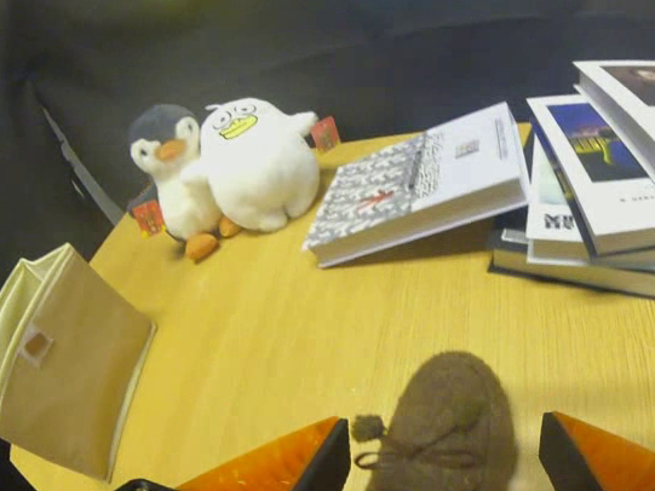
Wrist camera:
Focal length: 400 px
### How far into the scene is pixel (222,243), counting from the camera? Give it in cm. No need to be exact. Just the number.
58

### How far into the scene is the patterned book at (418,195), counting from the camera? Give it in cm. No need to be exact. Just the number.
37

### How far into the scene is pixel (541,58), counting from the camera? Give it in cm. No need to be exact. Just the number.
53

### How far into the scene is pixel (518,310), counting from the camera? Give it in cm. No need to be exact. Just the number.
32

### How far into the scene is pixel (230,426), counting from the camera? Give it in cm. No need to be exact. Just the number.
35

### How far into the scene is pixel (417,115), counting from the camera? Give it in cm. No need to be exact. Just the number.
68

